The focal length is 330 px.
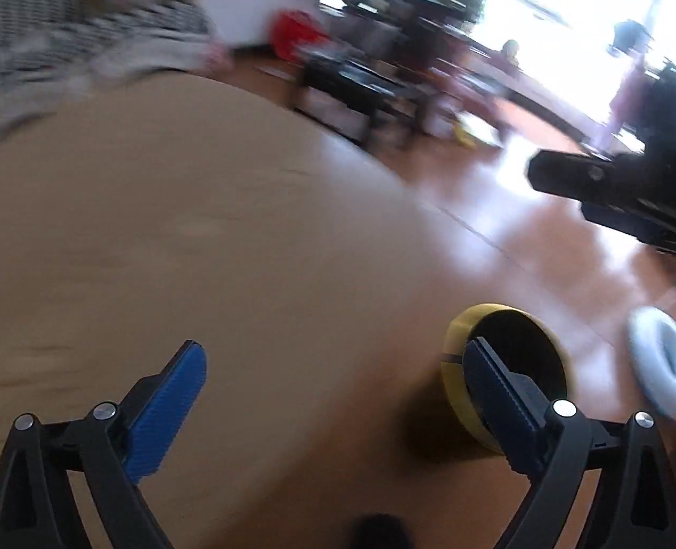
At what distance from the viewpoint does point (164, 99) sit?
1.091 ft

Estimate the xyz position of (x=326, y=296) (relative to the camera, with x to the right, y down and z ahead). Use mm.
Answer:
(-7, 14, 203)

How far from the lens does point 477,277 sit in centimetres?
87.9

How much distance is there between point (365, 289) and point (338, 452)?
451 mm

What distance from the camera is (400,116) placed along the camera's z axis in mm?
1092

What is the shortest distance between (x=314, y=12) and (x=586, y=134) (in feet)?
8.14

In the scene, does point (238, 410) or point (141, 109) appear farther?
point (141, 109)

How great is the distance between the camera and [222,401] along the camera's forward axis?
151mm

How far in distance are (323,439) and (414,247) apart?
1.470 feet

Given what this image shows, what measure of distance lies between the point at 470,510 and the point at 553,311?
2.146 feet

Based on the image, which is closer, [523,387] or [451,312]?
[523,387]

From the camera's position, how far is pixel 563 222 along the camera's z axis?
1229 millimetres

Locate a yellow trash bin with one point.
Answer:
(458, 347)

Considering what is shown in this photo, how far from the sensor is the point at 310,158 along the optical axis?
0.970 feet

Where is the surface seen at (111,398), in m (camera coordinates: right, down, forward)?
(-0.118, 0.068, 0.134)

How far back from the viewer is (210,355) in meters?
0.16

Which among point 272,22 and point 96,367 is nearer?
point 96,367

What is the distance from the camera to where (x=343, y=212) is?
0.26 metres
